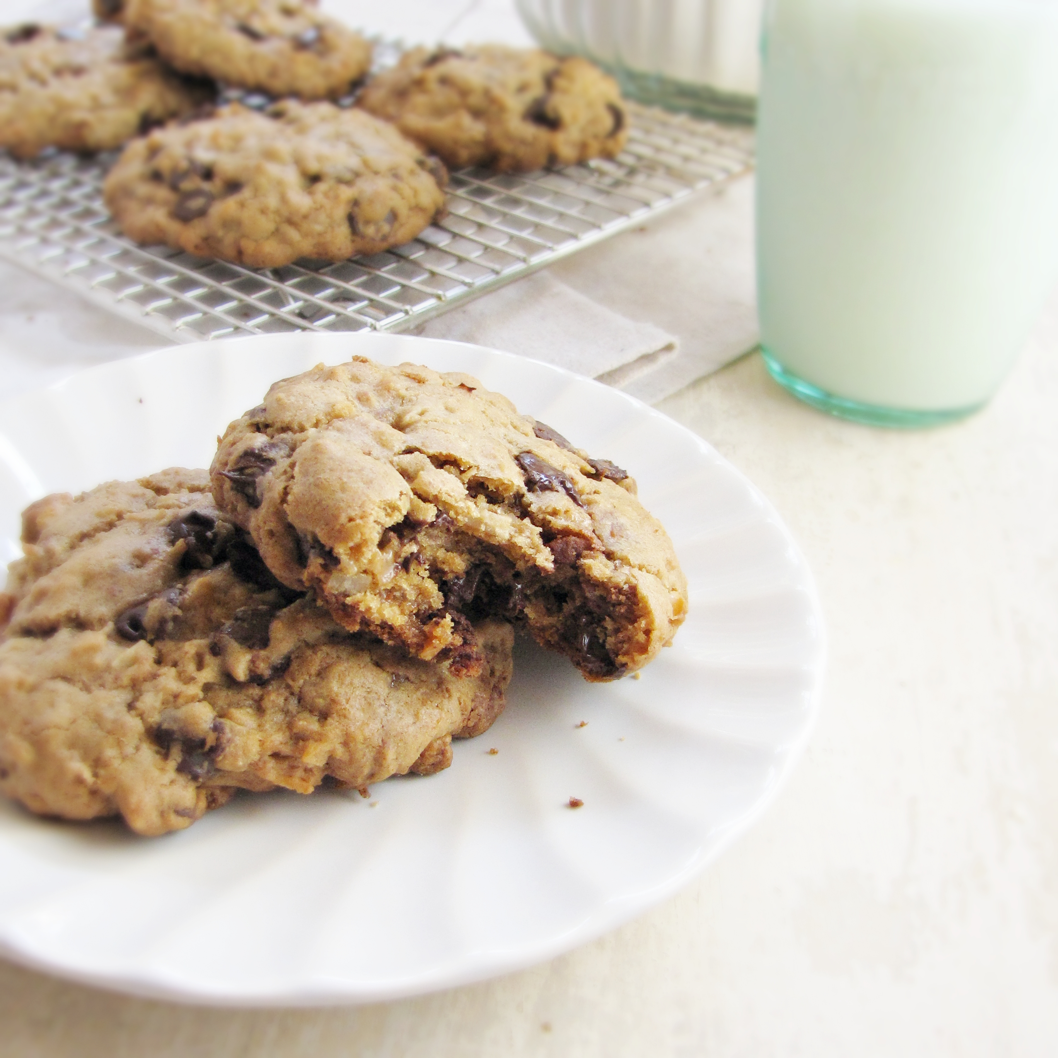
Operator: For this image, determine the depth of the beige linen napkin seen at (x=635, y=302). Roughly is fine. Reply in plain English.
Robot: The distance between the lens and the beige linen napkin seen at (x=635, y=302) is 0.41 meters.
